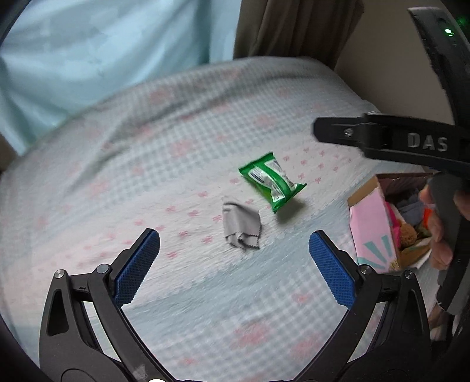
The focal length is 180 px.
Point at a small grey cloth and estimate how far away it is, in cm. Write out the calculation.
Position in the image: (241, 227)
Endpoints: (241, 204), (241, 249)
Apparent span = 249 - 204 = 45 px
Real span: about 7.0 cm
Distance from the camera = focal length * real span / apparent span = 180 * 7.0 / 45 = 28.0 cm
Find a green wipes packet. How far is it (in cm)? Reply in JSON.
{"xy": [272, 181], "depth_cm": 28.6}
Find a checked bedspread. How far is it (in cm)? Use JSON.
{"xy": [176, 153], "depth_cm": 34.3}
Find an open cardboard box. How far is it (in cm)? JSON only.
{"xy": [379, 223], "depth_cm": 22.6}
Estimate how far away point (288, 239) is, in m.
0.282
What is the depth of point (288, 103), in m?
0.455
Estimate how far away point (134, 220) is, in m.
0.268
